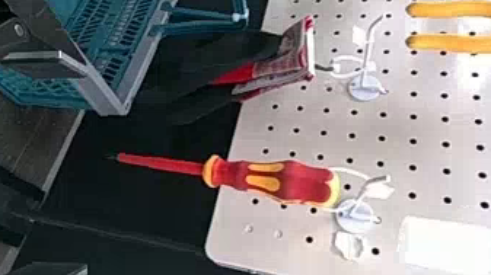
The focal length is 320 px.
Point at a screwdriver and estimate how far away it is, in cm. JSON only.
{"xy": [280, 182], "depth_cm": 22.6}
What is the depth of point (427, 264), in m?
0.189
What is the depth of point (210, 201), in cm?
36.9
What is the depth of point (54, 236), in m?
0.402
